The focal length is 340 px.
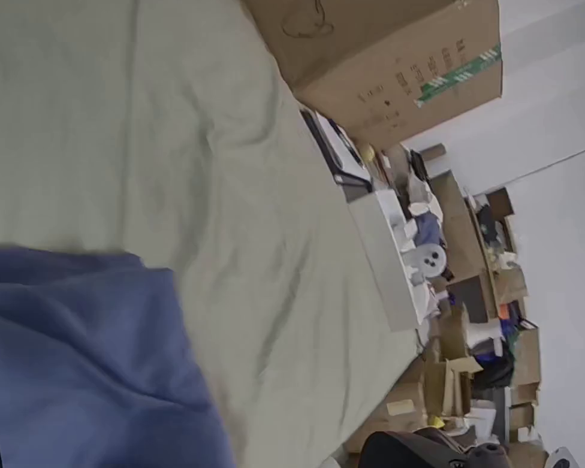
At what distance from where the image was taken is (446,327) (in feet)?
4.96

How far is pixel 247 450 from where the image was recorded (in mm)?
264

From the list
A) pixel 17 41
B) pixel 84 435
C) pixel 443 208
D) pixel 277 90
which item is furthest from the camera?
pixel 443 208

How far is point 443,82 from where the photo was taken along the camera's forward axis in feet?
2.59

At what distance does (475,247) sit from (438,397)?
27.41 inches

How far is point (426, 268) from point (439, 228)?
1.541 feet

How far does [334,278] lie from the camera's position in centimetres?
52.2

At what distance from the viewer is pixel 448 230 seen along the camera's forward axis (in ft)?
5.13

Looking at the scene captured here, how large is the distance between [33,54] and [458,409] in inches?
65.54

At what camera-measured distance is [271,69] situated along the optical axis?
648 mm

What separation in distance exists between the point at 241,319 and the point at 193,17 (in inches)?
18.54

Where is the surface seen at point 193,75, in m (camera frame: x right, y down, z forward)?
(-0.113, -0.206, 0.396)

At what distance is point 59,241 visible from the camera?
7.21 inches

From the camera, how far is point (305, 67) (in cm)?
68.9

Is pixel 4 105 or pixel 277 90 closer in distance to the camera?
pixel 4 105

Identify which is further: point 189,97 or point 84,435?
point 189,97

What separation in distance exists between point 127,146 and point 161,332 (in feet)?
0.54

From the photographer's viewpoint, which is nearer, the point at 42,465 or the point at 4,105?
the point at 42,465

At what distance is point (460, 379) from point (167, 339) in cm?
156.3

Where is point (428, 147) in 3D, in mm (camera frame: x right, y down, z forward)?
(1146, -707, 2702)

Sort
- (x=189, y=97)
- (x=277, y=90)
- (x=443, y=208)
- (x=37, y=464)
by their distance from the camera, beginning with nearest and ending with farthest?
(x=37, y=464) < (x=189, y=97) < (x=277, y=90) < (x=443, y=208)

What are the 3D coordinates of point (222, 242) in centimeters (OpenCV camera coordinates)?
(-6.7, 0.8, 32.4)

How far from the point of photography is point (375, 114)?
876mm
